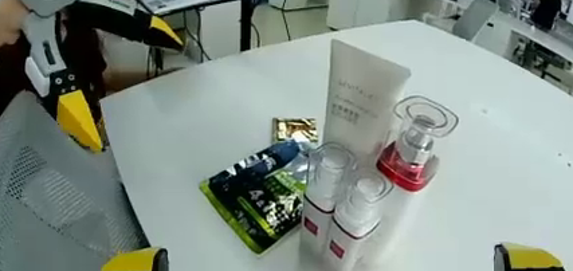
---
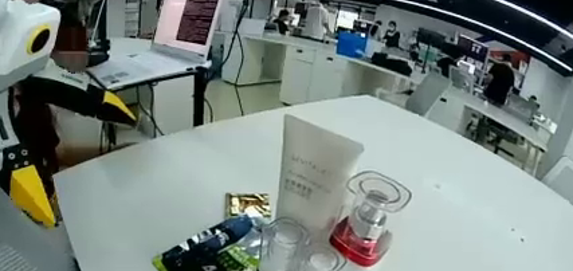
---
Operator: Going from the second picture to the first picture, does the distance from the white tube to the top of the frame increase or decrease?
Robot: Decrease
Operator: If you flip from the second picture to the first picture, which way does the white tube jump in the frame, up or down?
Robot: Up
